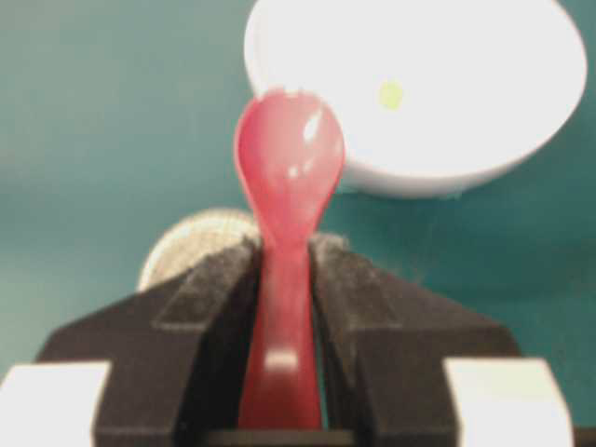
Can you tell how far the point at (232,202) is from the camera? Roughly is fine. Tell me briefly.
Looks like 32 centimetres.

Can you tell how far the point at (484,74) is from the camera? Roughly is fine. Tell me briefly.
Looks like 33 centimetres.

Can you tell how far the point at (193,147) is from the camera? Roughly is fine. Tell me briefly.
Looks like 34 centimetres.

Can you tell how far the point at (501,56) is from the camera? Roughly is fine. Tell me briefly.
Looks like 32 centimetres.

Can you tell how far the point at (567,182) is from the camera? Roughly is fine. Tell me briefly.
Looks like 32 centimetres.

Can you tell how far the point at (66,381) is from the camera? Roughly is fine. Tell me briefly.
Looks like 8 centimetres.

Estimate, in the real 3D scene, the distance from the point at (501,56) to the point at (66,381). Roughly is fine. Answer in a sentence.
That's roughly 31 centimetres.

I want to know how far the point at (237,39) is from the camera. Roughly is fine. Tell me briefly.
Around 38 centimetres.

